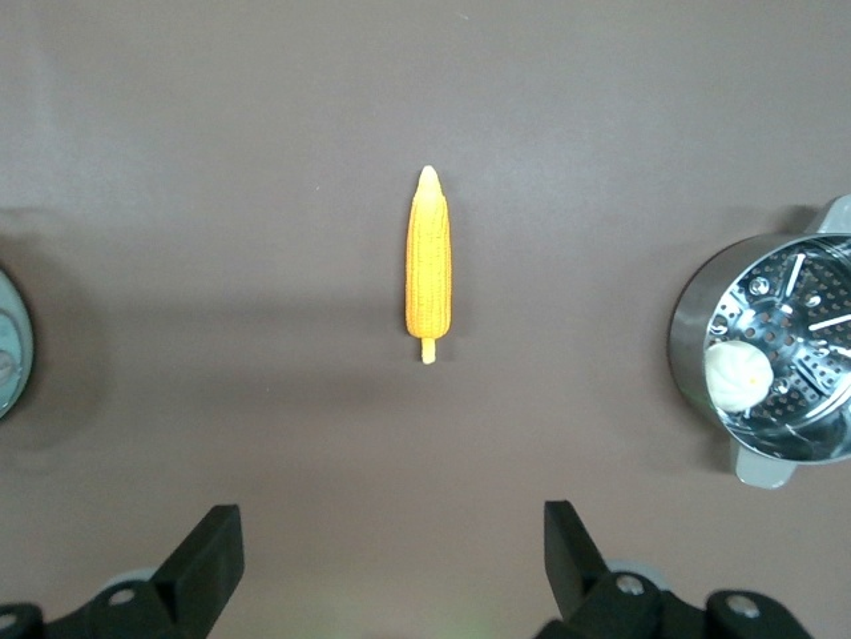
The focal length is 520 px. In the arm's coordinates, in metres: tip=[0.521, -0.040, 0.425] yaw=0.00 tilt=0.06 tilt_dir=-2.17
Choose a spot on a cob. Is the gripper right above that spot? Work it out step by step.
Cob: pixel (430, 252)
Spot straight below the gripper: (427, 317)
Gap right in the picture: about 0.003 m
Gap up in the picture: about 0.068 m
Picture right, in the arm's axes = (cos(yaw), sin(yaw)) = (cos(0.00), sin(0.00)) = (1.000, 0.000)
Picture up, in the arm's axes = (-sin(yaw), cos(yaw)) = (0.000, 1.000)
Move = gap right * picture right + gap up * picture up = 0.003 * (1.000, 0.000) + 0.068 * (0.000, 1.000) = (0.003, 0.068) m
Target = tip + move = (0.521, -0.040) + (0.003, 0.068) = (0.524, 0.028) m
Distance to move = sqrt(0.003^2 + 0.068^2) = 0.068 m
Lined up (within 0.02 m)? 0.068 >= 0.02, so no
